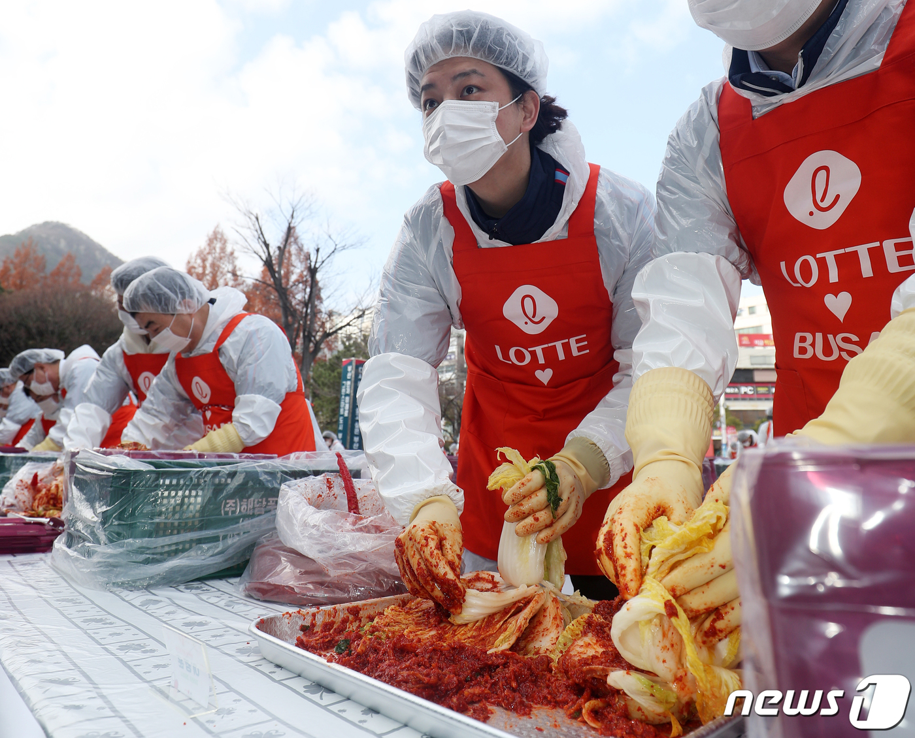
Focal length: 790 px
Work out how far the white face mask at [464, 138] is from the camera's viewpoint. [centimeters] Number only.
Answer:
119.3
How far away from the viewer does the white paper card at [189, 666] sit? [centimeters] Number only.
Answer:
78.3
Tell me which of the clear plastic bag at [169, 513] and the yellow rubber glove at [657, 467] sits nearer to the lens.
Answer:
yellow rubber glove
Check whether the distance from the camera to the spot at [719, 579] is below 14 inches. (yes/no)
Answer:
No
